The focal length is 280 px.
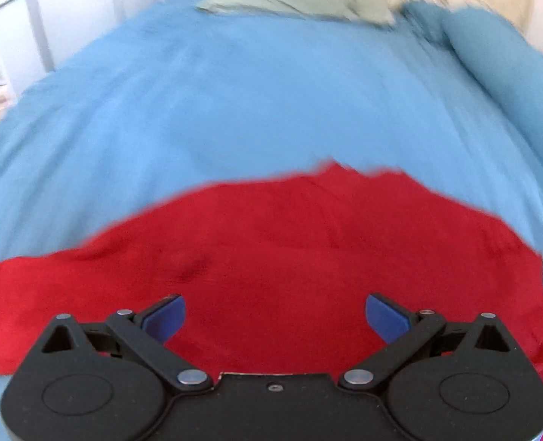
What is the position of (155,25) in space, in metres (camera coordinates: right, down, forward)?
(-0.349, -0.589, 0.637)

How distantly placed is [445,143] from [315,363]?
1.164 feet

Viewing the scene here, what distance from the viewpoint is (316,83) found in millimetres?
418

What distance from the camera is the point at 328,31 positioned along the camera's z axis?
24.67 inches

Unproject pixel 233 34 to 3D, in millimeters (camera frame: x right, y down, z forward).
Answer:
(-96, -458, 573)

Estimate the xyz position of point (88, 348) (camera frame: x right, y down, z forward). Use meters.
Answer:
(-0.056, 0.038, 0.065)

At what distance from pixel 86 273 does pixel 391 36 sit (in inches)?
37.68

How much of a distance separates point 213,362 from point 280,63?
488mm

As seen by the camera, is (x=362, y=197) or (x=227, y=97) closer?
(x=362, y=197)

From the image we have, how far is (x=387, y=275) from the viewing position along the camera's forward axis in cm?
21.7

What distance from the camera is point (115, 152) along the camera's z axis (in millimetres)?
305

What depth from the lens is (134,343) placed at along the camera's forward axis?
72mm

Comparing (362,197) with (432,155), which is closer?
(362,197)

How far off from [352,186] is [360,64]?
1.218 ft

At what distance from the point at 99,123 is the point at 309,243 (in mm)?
348

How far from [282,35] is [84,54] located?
1.683ft

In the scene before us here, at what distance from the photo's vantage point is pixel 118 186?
0.274 meters

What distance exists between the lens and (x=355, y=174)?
287 millimetres

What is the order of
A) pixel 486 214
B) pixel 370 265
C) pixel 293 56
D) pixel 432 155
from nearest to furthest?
pixel 370 265 → pixel 486 214 → pixel 432 155 → pixel 293 56

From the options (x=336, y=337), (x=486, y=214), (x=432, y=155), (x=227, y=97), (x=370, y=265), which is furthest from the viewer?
(x=227, y=97)

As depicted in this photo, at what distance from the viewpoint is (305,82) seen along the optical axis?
41.7cm

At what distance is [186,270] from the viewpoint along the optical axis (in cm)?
21.6

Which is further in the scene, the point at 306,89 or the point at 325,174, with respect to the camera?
the point at 306,89
